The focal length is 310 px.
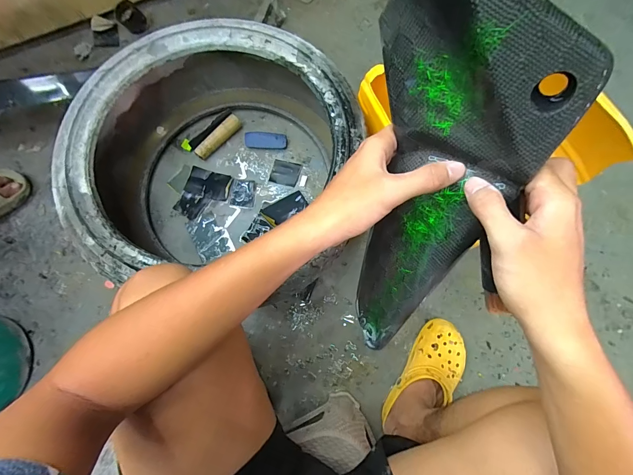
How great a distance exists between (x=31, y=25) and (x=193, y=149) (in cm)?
58.4

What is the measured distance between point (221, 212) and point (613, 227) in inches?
38.44

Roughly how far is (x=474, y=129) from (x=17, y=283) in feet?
3.146

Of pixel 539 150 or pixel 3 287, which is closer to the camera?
pixel 539 150

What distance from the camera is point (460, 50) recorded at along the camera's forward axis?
196mm

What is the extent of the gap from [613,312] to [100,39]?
1.553m

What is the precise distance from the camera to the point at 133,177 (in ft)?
2.462

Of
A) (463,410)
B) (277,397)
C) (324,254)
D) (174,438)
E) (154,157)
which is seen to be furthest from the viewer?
(154,157)

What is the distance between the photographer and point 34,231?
2.525 ft

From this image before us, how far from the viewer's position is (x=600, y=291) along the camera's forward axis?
0.721m

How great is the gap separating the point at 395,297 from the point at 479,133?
0.174 m

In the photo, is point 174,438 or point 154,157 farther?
point 154,157

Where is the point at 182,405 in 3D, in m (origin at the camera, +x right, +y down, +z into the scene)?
(-0.127, 0.159, 0.292)

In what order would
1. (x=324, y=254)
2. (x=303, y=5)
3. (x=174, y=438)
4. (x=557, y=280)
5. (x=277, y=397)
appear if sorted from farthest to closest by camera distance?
(x=303, y=5) → (x=277, y=397) → (x=324, y=254) → (x=174, y=438) → (x=557, y=280)

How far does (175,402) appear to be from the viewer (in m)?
0.288

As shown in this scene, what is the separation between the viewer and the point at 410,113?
24.3 centimetres

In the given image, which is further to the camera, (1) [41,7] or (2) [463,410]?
(1) [41,7]

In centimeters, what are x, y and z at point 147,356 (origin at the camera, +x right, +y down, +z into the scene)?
(-12.0, 8.4, 21.9)

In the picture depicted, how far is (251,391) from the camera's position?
13.89 inches

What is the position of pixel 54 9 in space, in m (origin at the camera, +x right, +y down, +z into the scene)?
(-0.729, -0.635, 0.861)

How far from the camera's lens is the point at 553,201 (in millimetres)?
203

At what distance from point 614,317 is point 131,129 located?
1209 millimetres

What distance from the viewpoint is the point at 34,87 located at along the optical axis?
73.1cm
